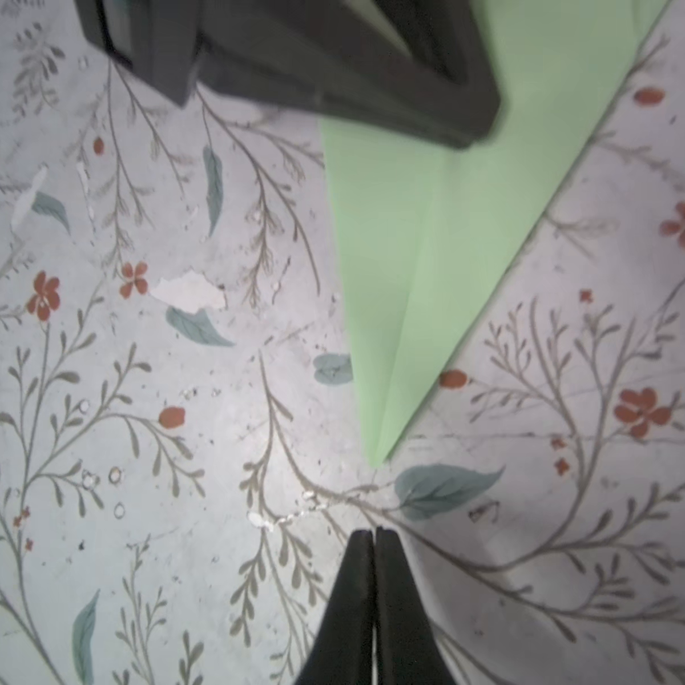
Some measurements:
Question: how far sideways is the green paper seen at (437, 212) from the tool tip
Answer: Right by 22 millimeters

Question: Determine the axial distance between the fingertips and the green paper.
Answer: 65 millimeters

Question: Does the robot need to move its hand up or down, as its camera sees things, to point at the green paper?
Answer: Up

